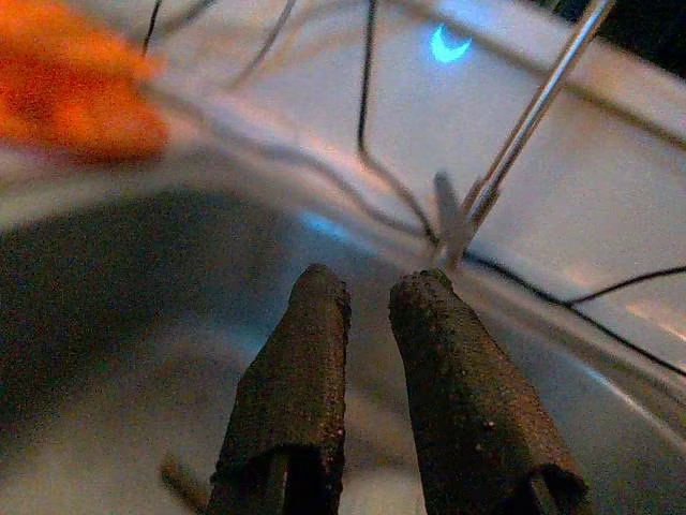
At what distance from the camera does pixel x=83, y=18 appear? Answer: 39.0 cm.
Given 12 cm, is pixel x=314, y=326 nearer the camera than that? Answer: Yes.
How far is pixel x=282, y=75 from me, looking through this camera? Answer: 46.2 cm.
What's the camera's distance to pixel x=259, y=233? Answer: 39.8 cm.
Distance of pixel x=543, y=354 from the lens? Answer: 39.1 cm.
how far away is pixel x=83, y=18 from pixel x=271, y=260 Answer: 27.8 cm.
the depth at pixel x=541, y=91? Answer: 36.2 cm.
